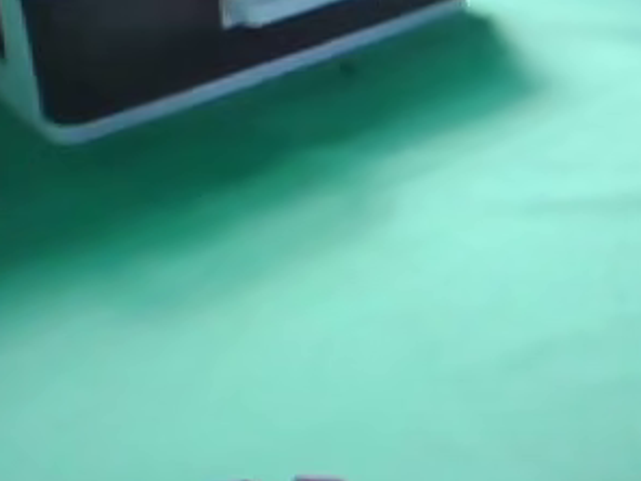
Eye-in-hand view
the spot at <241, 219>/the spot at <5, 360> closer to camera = spot at <5, 360>
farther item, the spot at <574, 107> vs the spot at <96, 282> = spot at <574, 107>
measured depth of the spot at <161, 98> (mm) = 652
